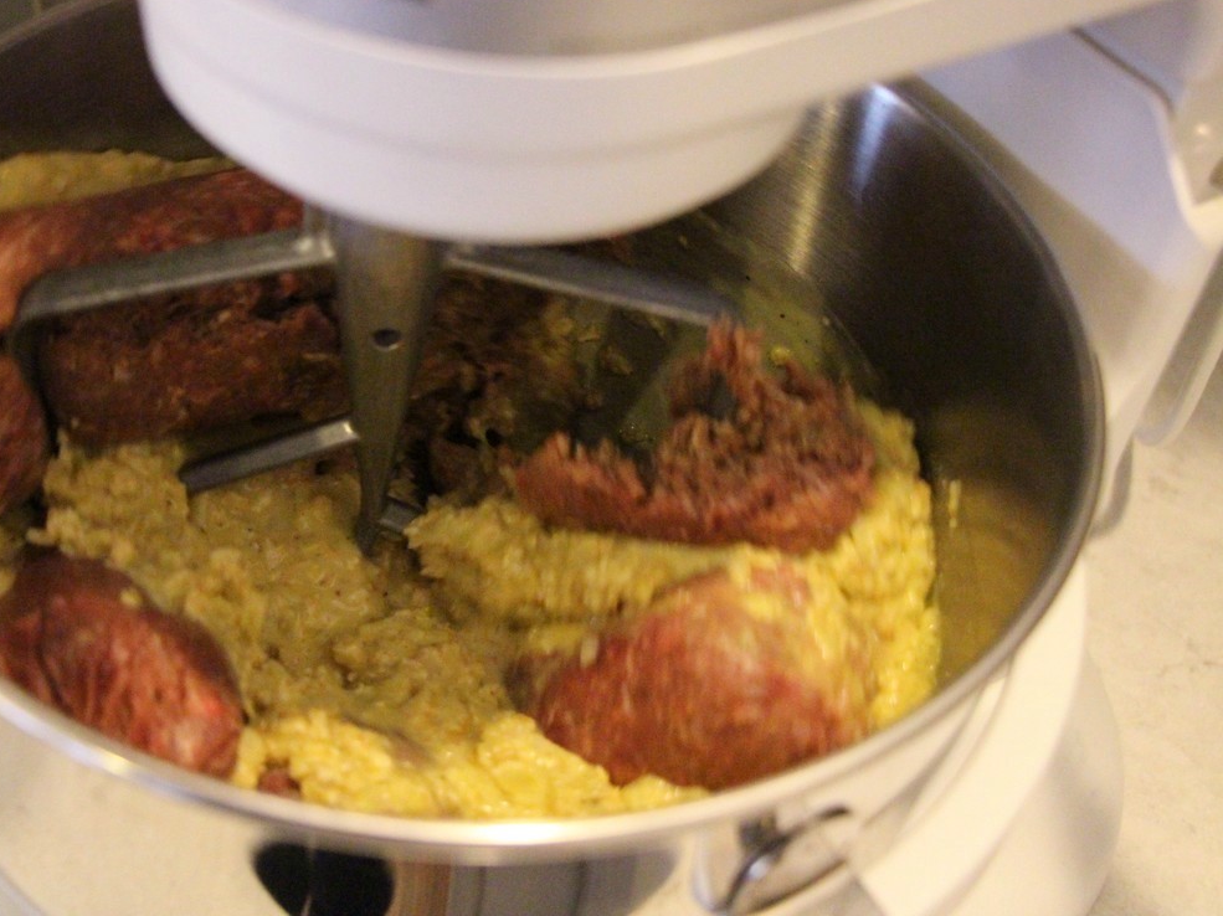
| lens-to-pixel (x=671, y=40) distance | 10.3 inches |
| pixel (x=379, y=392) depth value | 14.3 inches |
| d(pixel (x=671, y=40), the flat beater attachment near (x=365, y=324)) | 3.9 inches |
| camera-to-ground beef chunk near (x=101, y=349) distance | 15.2 inches |
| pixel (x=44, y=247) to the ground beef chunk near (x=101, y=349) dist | 0.9 inches |
